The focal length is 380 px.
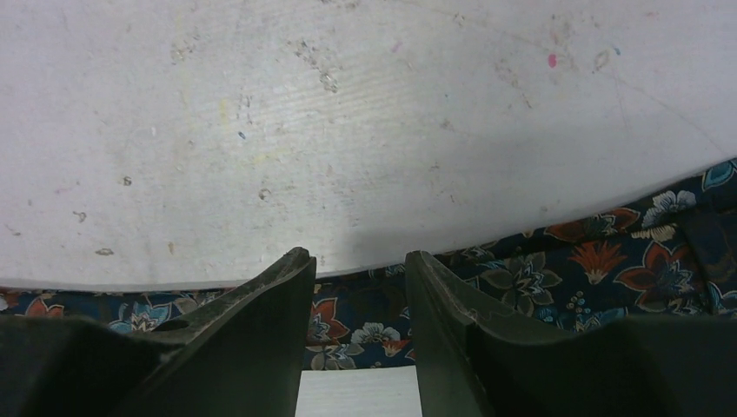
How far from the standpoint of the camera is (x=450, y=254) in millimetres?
183

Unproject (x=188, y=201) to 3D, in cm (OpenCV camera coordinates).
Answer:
(-9.4, -0.3, 20.0)

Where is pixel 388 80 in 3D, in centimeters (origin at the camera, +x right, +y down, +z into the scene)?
(1.1, -5.9, 17.5)

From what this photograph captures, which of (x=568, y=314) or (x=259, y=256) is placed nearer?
(x=568, y=314)

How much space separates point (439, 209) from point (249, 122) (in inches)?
4.06

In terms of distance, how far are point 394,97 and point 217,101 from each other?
0.290 feet

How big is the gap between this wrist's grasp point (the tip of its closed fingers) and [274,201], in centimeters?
6.6

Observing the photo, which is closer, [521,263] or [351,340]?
[521,263]

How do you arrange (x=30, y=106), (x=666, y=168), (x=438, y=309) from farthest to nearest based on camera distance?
(x=30, y=106), (x=666, y=168), (x=438, y=309)

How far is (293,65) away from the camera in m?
0.180

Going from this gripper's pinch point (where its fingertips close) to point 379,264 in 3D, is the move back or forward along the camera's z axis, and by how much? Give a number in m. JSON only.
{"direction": "forward", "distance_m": 0.042}

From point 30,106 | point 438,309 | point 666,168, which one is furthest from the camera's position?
point 30,106

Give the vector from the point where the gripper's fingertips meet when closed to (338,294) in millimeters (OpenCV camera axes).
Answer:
(-11, 25, 41)

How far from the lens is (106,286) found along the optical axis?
21.6 cm

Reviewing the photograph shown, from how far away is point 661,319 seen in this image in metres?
0.033

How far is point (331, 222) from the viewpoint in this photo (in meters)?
0.191

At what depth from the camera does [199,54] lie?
0.609 feet

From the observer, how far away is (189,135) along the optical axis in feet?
0.635

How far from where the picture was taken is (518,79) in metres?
0.168

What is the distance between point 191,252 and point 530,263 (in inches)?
6.80

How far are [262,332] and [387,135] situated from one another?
121 mm

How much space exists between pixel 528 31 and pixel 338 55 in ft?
0.280

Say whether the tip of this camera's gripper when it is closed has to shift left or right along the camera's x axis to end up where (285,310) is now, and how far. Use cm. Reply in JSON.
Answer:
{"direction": "left", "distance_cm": 1.8}

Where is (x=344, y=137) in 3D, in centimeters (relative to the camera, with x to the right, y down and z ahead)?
(-1.0, -3.4, 18.3)

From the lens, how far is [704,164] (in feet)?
0.535

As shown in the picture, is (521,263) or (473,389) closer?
(473,389)

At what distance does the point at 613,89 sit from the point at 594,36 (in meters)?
0.024
